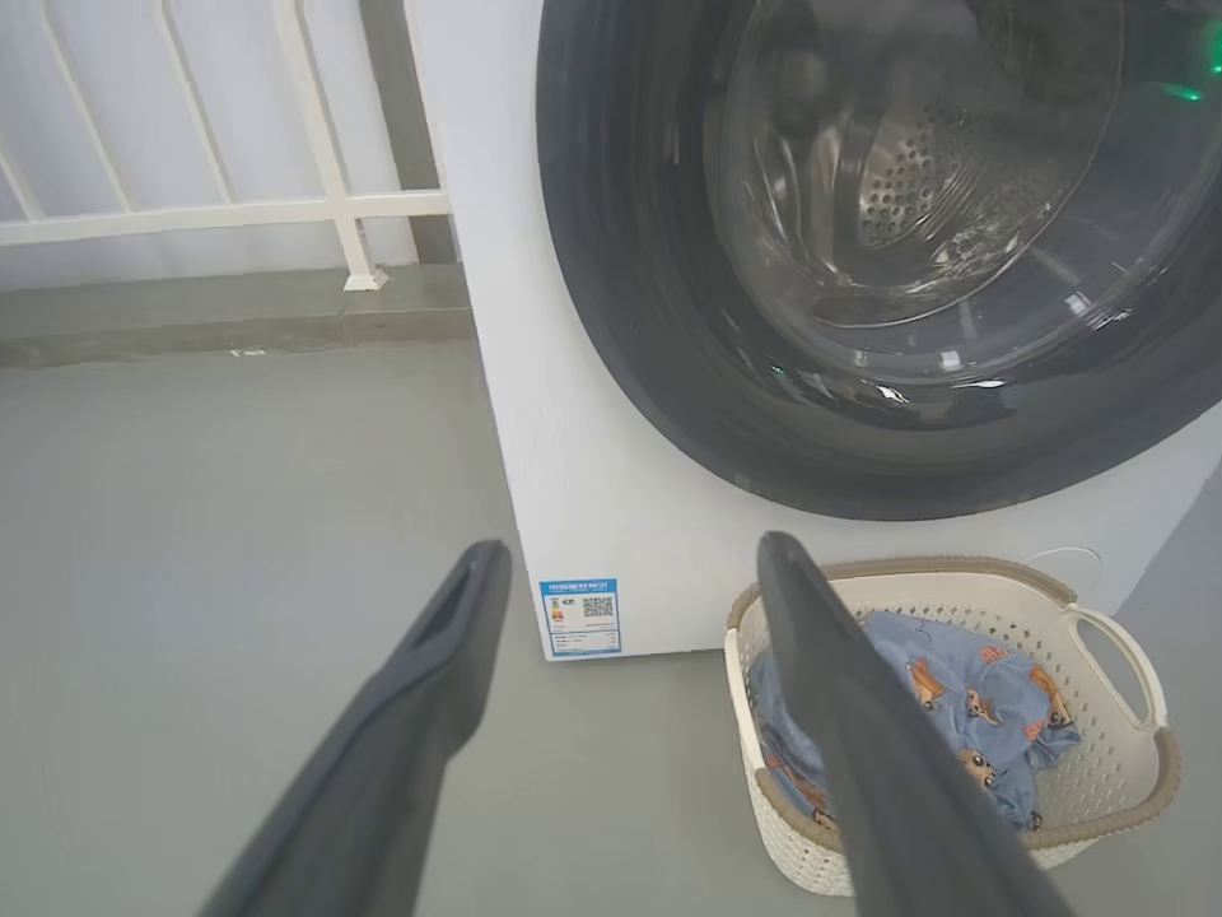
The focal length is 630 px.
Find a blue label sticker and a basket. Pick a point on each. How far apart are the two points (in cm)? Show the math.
Blue label sticker: pixel (579, 600), depth ~ 53.6 cm
Basket: pixel (1105, 787), depth ~ 42.5 cm
Gap in the image plane ~ 39.1 cm
Depth gap = 53.6 - 42.5 = 11.1 cm
Distance = sqrt(gap in the image plane**2 + depth gap**2) = sqrt(39.1**2 + 11.1**2) = 40.6 cm
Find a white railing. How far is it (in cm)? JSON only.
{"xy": [341, 208], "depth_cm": 99.4}
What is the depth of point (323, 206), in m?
0.99
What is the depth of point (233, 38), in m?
0.86
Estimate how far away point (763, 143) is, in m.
0.36
